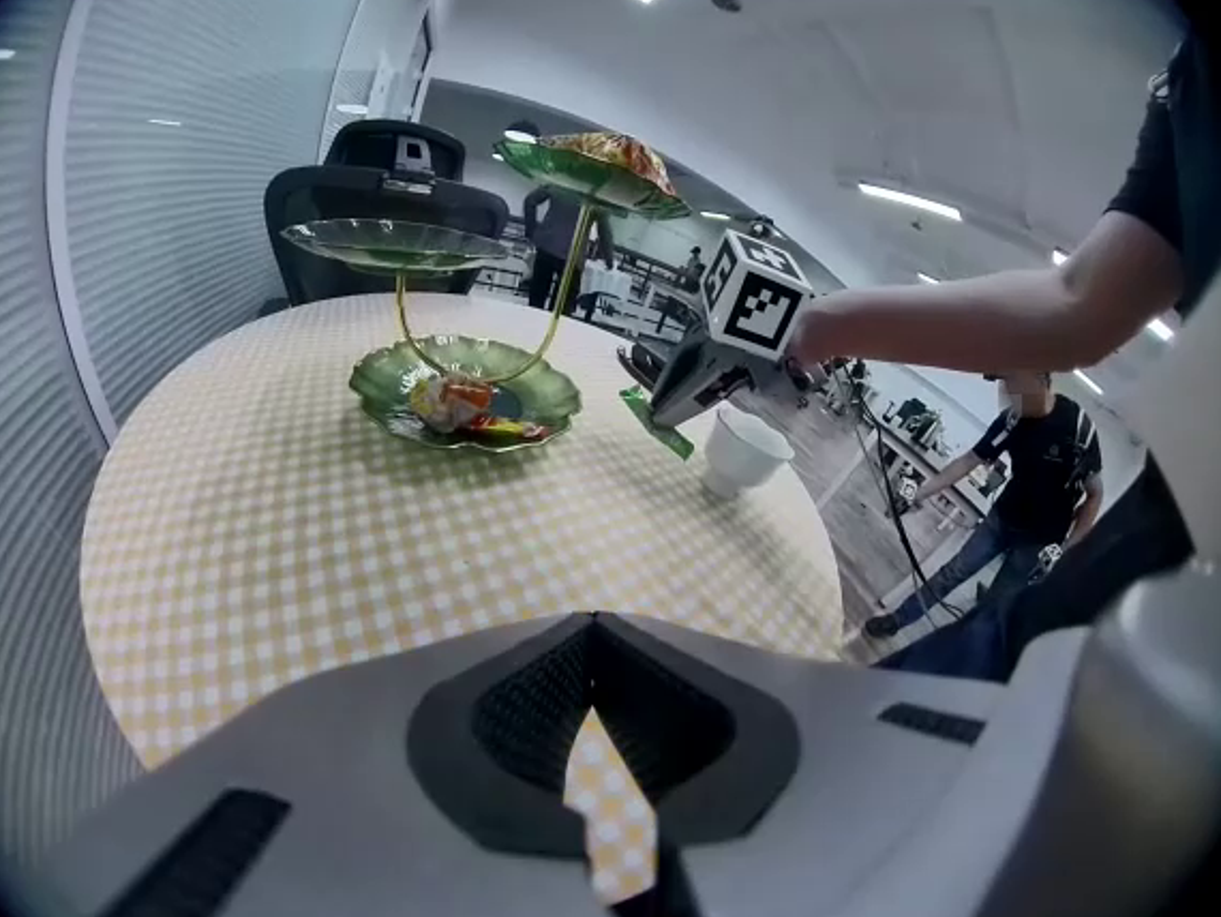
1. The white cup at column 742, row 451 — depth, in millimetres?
347 mm
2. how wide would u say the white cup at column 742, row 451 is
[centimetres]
8.6 cm
